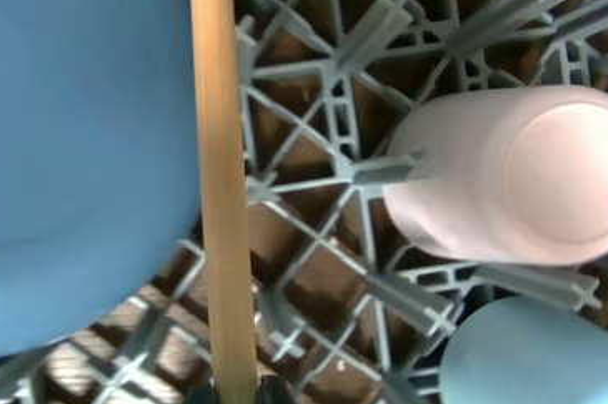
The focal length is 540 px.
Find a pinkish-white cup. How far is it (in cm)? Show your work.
Pixel: (527, 188)
Edge pixels: (519, 88), (519, 263)
Size in pixels = 263 - 88 = 175 px
Actual size: about 5.7 cm
Distance from the camera = focal length * actual size / size in pixels = 540 * 5.7 / 175 = 17.6 cm
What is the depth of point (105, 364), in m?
0.264
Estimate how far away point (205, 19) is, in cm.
8.9
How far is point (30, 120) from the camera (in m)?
0.163
